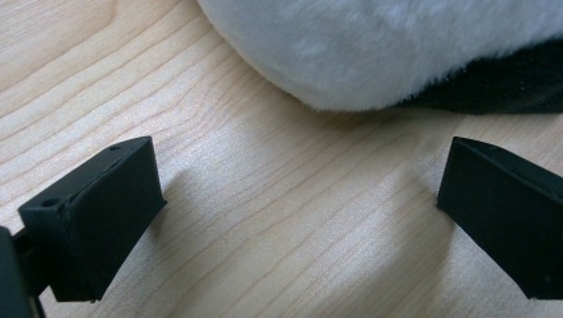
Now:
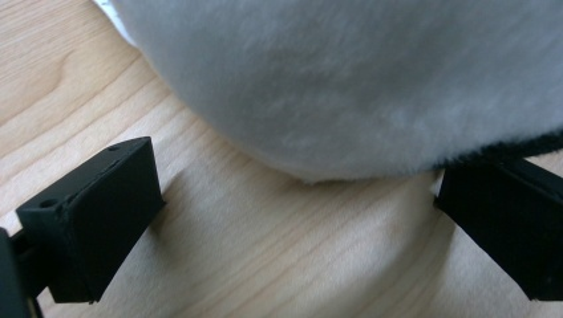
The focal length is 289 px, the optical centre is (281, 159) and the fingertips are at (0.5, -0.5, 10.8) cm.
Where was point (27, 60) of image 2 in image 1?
[83, 0]
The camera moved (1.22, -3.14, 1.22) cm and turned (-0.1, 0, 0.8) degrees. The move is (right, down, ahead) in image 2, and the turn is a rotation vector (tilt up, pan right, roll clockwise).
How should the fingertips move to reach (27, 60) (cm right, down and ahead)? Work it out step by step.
In image 1: (83, 0)
Lens distortion: small
Corrected for the turn = (83, 0) rotated by (0.1, 0, -0.8) degrees = (81, 2)
Disparity in y = 2 - 60 = -58 px
Pixels from centre = 2 - 159 = -157 px
Depth = (focal length * move down - pixels from centre * move ahead) / disparity = (289 * (-3.14) - (-157) * 1.22) / (-58) = (-907.46 - (-191.54)) / (-58) = -715.92 / (-58) = 12.3 cm
Right of the camera = (x - centre x) * depth / focal length = (27 - 281) * 12.3 / 289 = -10.8 cm
Down from the camera = (y - centre y) * depth / focal length = (60 - 159) * 12.3 / 289 = -4.2 cm
Offset = (right, down, depth) - fingertips = (-10.8, -4.2, 12.3) - (0.5, -0.5, 10.8) = (-11.3, -3.7, 1.5) cm
Between the fingers? no
